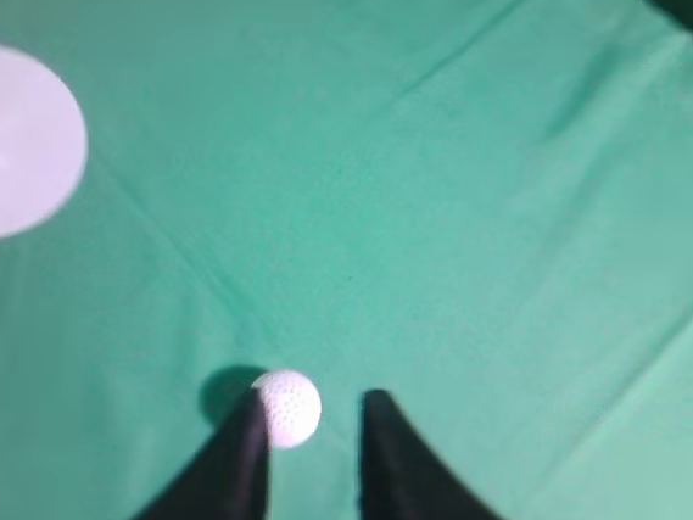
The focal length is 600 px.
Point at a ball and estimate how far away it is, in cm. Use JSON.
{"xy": [290, 408], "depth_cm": 29.8}
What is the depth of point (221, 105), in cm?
39.5
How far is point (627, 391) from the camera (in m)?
0.35
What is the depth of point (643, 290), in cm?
36.7
